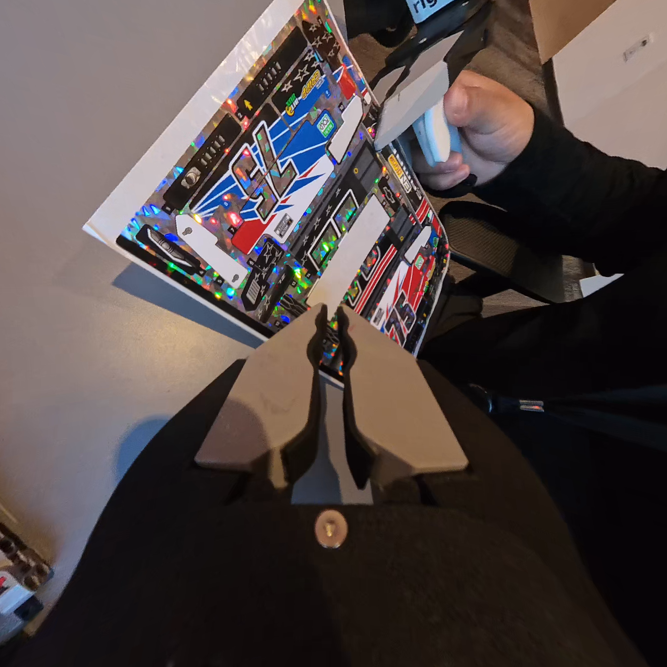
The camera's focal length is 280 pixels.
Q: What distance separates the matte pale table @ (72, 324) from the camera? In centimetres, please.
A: The camera is 13.1 centimetres from the matte pale table @ (72, 324).
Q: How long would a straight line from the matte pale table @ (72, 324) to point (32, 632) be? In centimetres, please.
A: Approximately 12.2 centimetres.
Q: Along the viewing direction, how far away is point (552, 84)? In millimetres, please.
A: Looks like 2099 millimetres.
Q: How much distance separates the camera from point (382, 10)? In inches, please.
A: 25.1 inches from the camera.
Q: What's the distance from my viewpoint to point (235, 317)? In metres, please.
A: Looks like 0.132 metres.
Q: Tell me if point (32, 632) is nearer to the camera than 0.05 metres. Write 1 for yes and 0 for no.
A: 0
